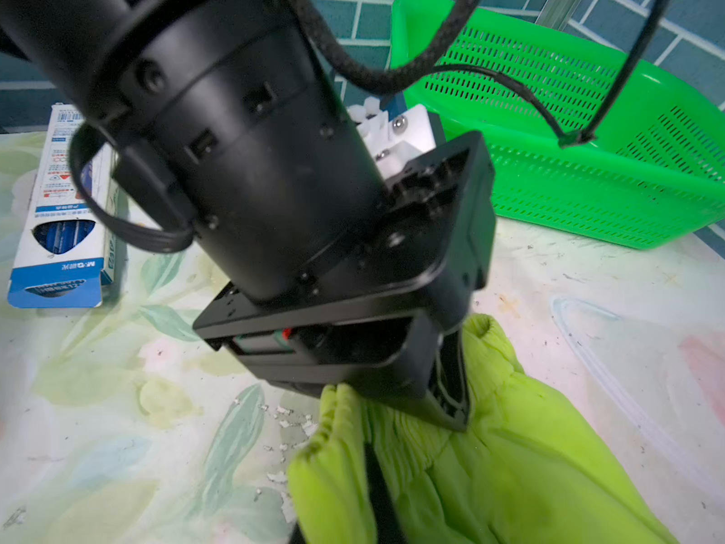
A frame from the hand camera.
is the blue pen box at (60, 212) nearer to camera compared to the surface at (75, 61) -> no
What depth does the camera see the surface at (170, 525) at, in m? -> 0.140 meters
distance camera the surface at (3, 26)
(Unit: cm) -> 5.7 centimeters
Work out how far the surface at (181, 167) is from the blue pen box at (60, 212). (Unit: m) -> 0.207 meters
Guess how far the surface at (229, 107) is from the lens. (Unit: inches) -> 2.6 inches
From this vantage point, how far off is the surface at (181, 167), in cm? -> 7.1 centimeters
